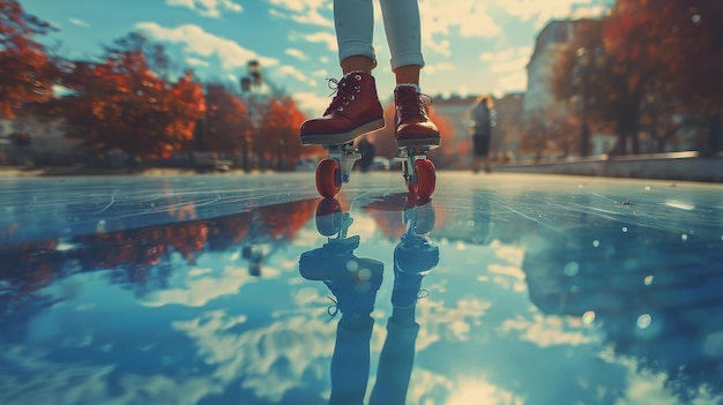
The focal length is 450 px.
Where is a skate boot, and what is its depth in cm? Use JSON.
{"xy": [415, 141], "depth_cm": 97.5}
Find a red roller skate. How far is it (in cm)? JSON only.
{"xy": [343, 129], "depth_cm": 98.2}
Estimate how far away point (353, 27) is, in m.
1.02
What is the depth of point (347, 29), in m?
1.02
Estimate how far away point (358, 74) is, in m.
1.02
